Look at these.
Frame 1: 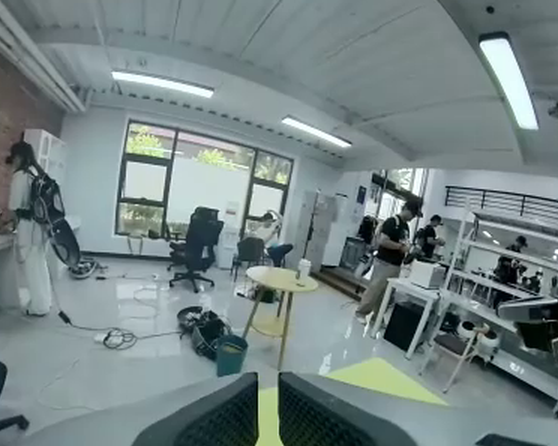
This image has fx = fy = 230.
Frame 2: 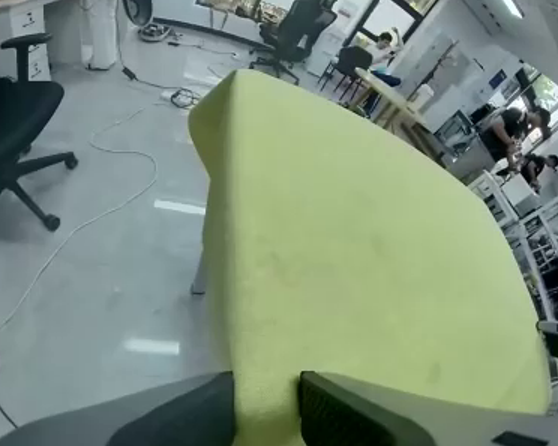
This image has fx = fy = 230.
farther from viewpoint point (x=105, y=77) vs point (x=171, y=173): point (x=105, y=77)
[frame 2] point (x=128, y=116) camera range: 1.8 m
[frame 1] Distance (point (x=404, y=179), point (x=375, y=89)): 6.5 m
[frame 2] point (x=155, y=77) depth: 2.4 m
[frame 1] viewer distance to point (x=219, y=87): 4.3 m
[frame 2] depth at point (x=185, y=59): 3.0 m
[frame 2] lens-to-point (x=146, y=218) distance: 1.4 m
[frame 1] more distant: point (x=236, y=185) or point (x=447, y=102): point (x=236, y=185)
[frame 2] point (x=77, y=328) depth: 0.9 m
